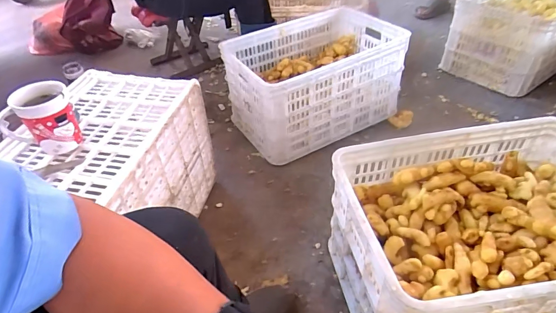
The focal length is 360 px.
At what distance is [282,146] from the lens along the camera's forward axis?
112.7cm

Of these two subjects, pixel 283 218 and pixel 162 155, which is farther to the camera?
pixel 283 218

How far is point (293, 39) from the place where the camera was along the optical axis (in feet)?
4.259

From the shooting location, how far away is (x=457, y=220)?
752 millimetres

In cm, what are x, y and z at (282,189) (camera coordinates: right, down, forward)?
(1.1, 9.7, 106.0)

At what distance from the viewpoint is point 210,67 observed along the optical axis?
1642mm

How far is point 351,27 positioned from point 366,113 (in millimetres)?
344

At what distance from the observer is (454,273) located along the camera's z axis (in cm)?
64.3

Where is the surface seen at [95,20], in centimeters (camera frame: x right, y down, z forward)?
(-90.9, -67.7, 179.6)

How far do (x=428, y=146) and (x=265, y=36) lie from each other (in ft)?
2.329

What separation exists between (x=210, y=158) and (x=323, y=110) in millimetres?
371

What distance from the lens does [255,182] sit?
1.090 m

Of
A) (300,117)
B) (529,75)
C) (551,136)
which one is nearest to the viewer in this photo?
(551,136)

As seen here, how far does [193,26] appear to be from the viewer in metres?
1.622

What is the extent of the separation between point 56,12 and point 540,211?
7.270 ft

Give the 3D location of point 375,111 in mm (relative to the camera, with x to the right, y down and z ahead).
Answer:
(332, -152, 1243)

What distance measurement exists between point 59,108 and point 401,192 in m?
0.693

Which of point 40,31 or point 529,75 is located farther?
point 40,31

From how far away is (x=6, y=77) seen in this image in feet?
5.880

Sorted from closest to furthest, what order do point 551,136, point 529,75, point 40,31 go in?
1. point 551,136
2. point 529,75
3. point 40,31

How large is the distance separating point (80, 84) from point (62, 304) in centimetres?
73.6

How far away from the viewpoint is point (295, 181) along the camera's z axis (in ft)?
3.583
